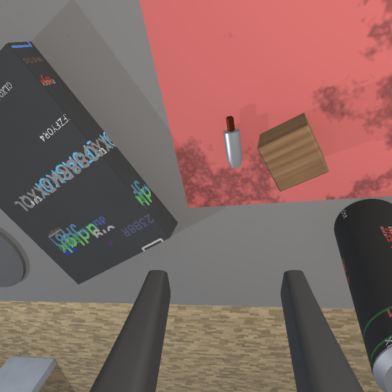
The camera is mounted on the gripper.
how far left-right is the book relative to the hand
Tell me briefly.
Roughly 140 mm to the left for the book.

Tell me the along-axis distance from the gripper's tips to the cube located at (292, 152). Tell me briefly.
109 mm or so.

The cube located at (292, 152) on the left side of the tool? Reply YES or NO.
NO

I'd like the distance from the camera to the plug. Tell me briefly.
Roughly 234 mm from the viewpoint.

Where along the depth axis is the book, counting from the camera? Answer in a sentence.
It's about 258 mm away.

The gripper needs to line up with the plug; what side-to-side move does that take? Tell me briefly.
About 7 mm to the right.

